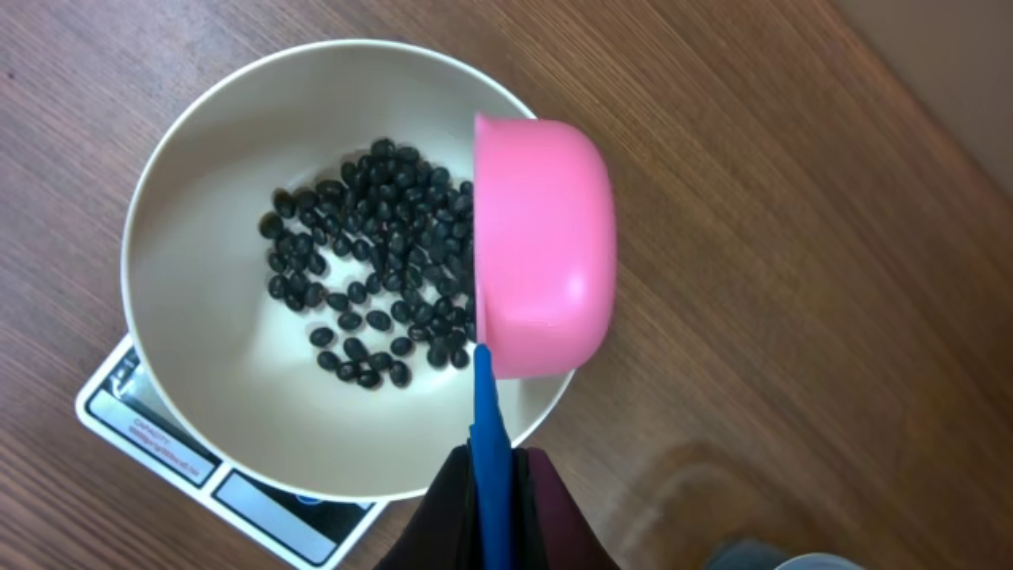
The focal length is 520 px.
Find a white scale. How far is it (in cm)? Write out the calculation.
Position in the image: (307, 529)
Edge pixels: (94, 375), (353, 543)
Span in pixels = √((353 - 94)² + (543 - 375)²) = 309 px
True span ≈ 15.1 cm
Depth = focal length · true span / span in pixels = 520 · 15.1 / 309 = 25.4 cm
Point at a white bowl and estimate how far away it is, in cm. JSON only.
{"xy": [339, 442], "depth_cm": 21.4}
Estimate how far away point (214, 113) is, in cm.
17.8
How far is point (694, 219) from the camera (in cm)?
32.3
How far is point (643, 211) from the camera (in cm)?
31.6
